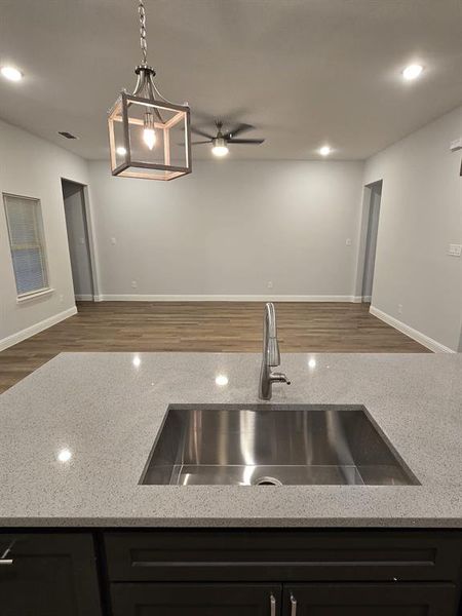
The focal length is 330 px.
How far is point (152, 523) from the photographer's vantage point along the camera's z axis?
65cm

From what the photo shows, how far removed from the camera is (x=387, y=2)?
73.8 inches

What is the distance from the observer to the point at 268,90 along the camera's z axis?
307 centimetres

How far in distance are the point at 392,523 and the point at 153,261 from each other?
628 cm

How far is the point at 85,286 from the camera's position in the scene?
262 inches

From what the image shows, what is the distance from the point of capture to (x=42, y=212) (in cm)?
472

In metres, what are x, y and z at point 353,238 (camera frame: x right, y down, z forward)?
(2.37, -1.34, 6.36)

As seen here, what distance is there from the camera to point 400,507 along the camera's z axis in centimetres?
67

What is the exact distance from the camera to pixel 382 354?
156 cm

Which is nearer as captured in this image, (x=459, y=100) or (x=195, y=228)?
(x=459, y=100)

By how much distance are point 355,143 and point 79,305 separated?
550cm

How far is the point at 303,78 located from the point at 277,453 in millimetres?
3004

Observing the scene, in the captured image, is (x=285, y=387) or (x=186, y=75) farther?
(x=186, y=75)

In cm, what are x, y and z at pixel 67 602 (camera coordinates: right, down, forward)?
(-37, 66, 74)

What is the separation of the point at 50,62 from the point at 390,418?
10.9 feet

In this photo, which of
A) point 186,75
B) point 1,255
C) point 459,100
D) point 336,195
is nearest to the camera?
point 186,75

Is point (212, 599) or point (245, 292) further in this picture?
point (245, 292)

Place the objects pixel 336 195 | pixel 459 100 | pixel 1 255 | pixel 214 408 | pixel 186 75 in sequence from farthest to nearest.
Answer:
1. pixel 336 195
2. pixel 1 255
3. pixel 459 100
4. pixel 186 75
5. pixel 214 408

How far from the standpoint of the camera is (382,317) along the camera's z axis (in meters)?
5.32

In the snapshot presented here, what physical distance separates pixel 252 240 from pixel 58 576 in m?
6.04

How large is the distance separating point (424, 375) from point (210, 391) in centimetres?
85

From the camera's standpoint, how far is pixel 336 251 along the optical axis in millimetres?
6414

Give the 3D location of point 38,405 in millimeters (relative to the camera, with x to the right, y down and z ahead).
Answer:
(-633, 319, 1084)
